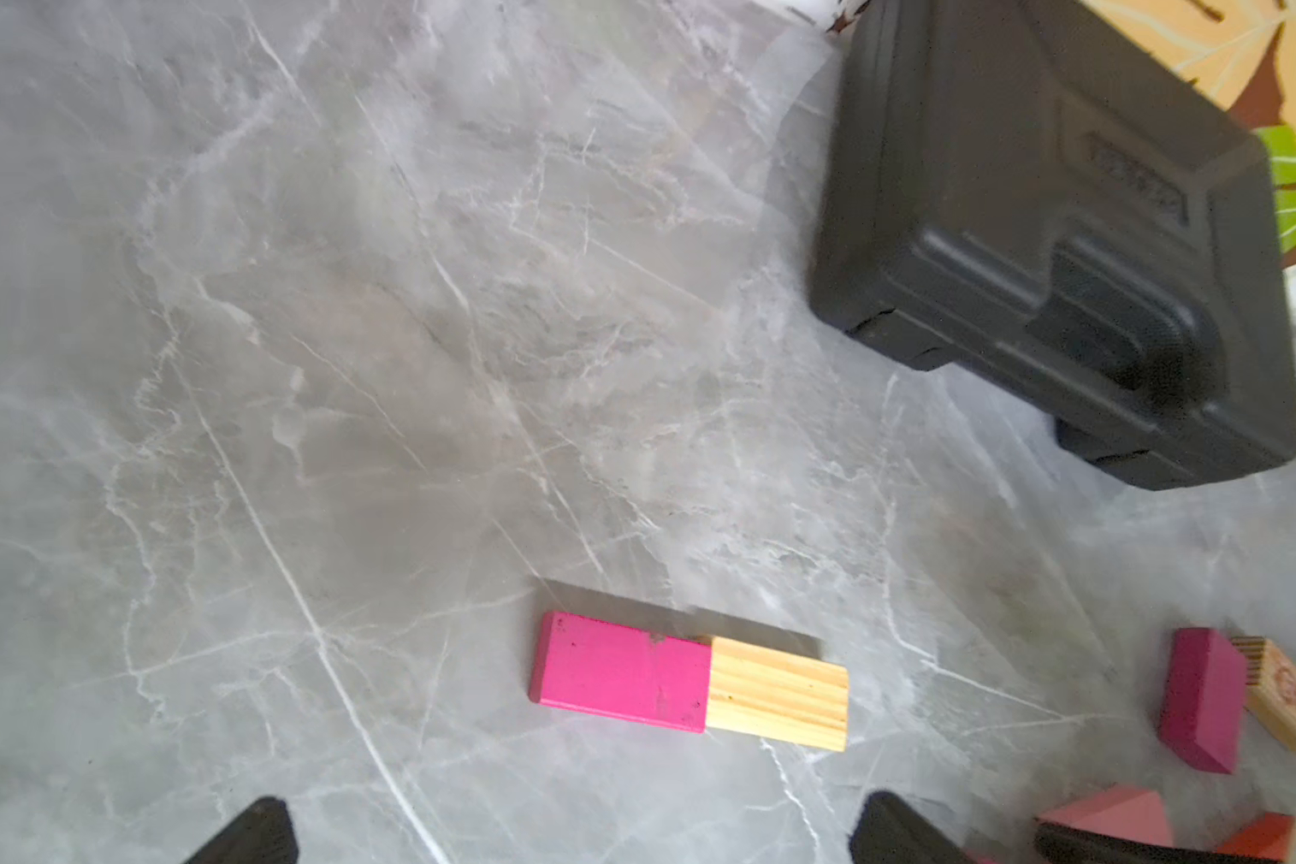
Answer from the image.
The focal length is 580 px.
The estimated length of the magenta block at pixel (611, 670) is 2.4 inches.
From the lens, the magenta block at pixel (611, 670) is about 7.5 inches away.
